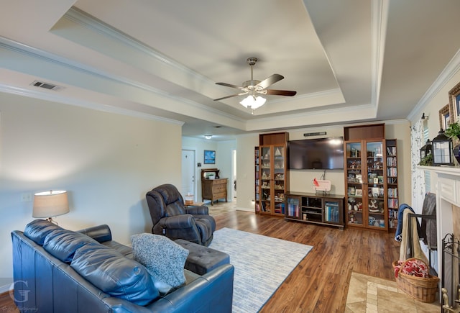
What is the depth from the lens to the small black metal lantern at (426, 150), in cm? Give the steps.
Opposite edges: (431, 143), (420, 158)
True size across the line of sight: about 21.5 cm
Size in pixels = sqrt((431 - 420)^2 + (158 - 143)^2) = 19 px
Focal length: about 220 px
Distance = focal length * true size / size in pixels = 220 * 21.5 / 19 = 248.9 cm
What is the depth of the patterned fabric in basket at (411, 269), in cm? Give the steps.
Opposite edges: (393, 267), (429, 268)
True size across the line of sight: about 39.7 cm
Size in pixels = sqrt((429 - 393)^2 + (268 - 267)^2) = 36 px
Distance = focal length * true size / size in pixels = 220 * 39.7 / 36 = 242.6 cm
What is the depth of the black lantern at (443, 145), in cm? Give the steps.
Opposite edges: (441, 129), (443, 164)
True size across the line of sight: about 32.6 cm
Size in pixels = sqrt((443 - 441)^2 + (164 - 129)^2) = 35 px
Distance = focal length * true size / size in pixels = 220 * 32.6 / 35 = 204.9 cm
